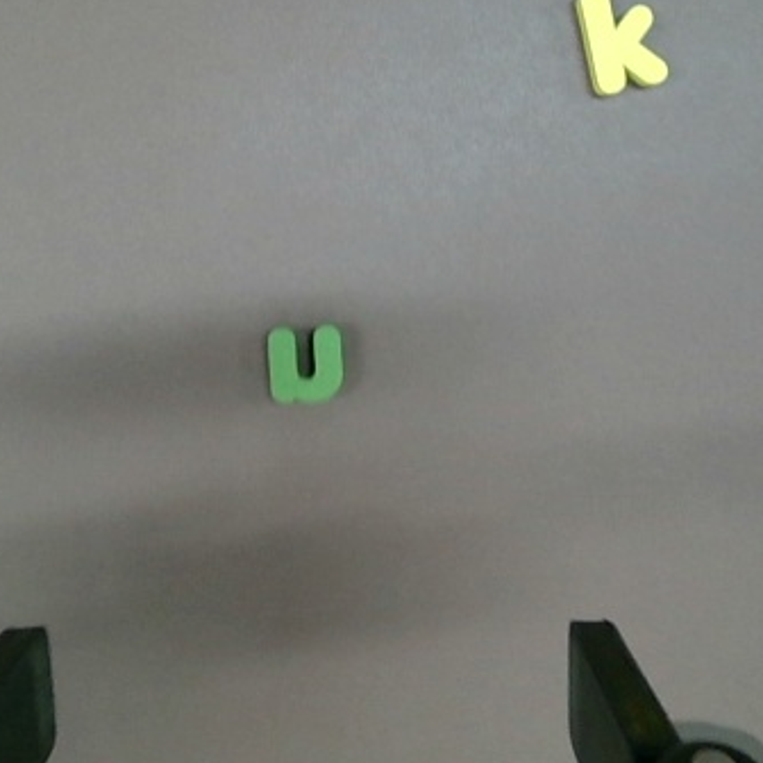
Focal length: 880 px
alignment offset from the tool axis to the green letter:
Left 1.3 cm and up 2.4 cm.
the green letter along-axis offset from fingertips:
11.9 cm.
